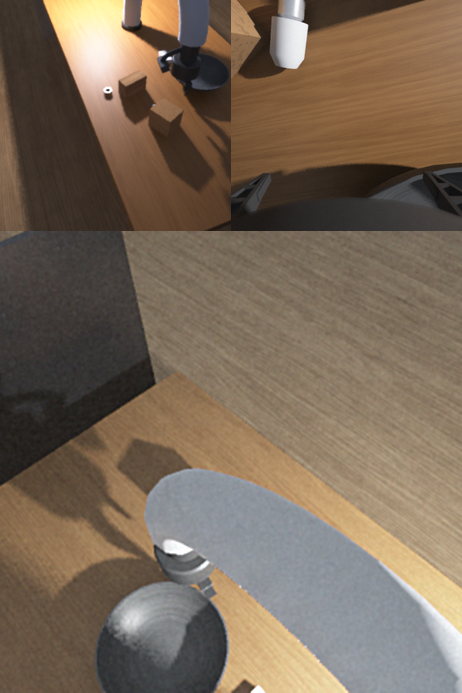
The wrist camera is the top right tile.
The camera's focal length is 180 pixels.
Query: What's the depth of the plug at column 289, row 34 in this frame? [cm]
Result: 10.5 centimeters
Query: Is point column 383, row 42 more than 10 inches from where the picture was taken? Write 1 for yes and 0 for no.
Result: 0
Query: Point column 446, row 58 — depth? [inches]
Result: 5.0 inches
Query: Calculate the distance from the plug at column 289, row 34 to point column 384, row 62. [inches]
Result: 2.6 inches
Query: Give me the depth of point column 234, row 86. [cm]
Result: 13.8 centimeters
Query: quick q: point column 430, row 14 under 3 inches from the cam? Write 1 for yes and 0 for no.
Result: 0
